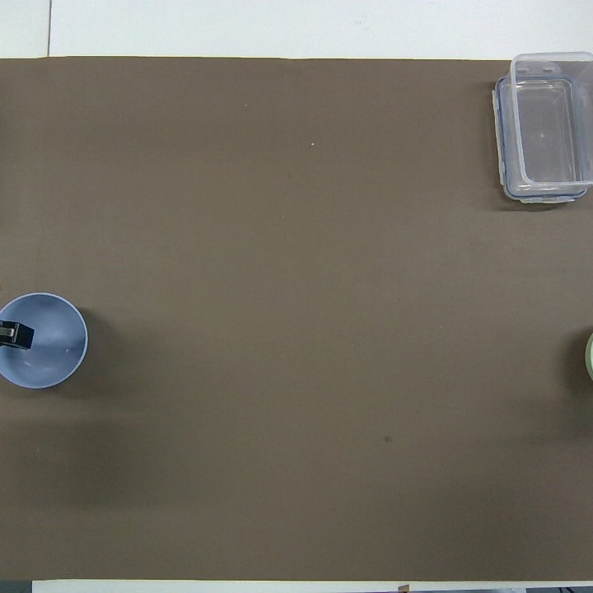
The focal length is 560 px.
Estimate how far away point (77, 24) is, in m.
0.909
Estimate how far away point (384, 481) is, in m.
0.832
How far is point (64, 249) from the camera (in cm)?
86.7
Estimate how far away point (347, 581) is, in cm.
81.4
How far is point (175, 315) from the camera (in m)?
0.854
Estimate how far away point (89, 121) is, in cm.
89.1
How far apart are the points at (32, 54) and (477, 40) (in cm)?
71.5
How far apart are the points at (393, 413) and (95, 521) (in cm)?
46.2
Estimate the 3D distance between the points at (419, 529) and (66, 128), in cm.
81.1
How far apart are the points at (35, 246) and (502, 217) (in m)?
0.722
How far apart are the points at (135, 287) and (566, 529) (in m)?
0.728
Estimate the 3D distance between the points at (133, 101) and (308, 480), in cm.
64.4
